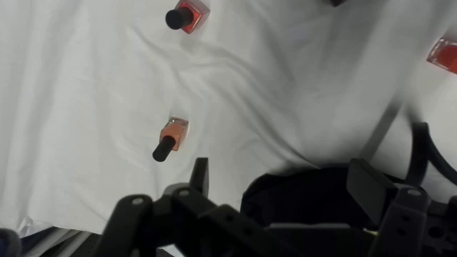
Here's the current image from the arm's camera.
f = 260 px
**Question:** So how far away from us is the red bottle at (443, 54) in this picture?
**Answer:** 27.8 cm

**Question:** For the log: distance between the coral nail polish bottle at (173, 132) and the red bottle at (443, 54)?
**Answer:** 31.6 cm

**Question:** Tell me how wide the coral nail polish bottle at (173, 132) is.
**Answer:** 2.8 cm

